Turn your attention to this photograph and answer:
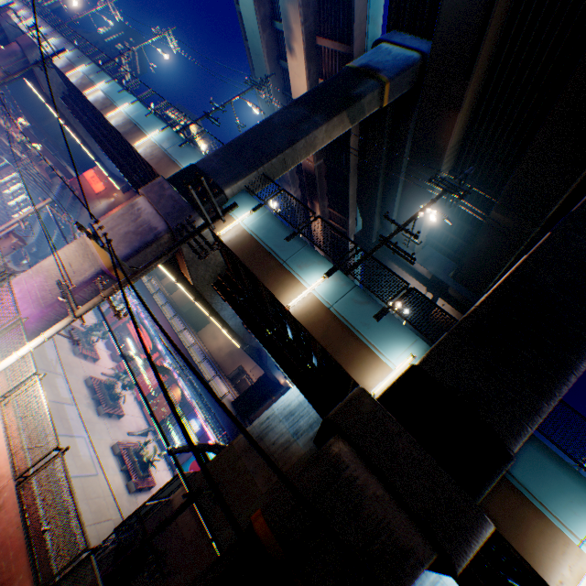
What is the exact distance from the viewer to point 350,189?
30.1m

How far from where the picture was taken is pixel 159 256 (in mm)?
9102

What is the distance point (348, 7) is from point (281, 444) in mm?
26811

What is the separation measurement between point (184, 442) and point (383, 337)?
2700 centimetres

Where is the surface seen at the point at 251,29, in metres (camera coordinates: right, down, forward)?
(-3.39, -21.42, 23.84)

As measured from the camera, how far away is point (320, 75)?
2312 centimetres

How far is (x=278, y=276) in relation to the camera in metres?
11.7

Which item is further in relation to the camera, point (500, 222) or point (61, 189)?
point (61, 189)

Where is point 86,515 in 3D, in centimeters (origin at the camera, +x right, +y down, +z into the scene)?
(-1199, 1295, 1702)

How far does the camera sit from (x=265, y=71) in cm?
2597

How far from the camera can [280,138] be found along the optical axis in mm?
14875

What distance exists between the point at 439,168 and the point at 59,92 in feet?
125

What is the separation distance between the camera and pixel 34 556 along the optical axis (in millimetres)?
6367

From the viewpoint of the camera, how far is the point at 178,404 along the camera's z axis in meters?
20.3

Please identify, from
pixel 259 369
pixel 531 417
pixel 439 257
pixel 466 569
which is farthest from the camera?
pixel 259 369

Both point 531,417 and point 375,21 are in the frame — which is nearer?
point 531,417

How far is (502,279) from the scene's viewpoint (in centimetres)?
956

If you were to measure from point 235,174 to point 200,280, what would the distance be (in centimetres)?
566

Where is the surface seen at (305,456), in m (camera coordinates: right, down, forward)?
(0.69, 9.09, 16.30)

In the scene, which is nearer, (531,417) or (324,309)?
(531,417)

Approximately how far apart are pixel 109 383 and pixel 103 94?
23.6 metres

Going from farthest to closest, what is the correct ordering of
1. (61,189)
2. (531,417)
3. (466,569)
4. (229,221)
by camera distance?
(61,189) > (229,221) > (466,569) > (531,417)

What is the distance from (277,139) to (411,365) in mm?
12473
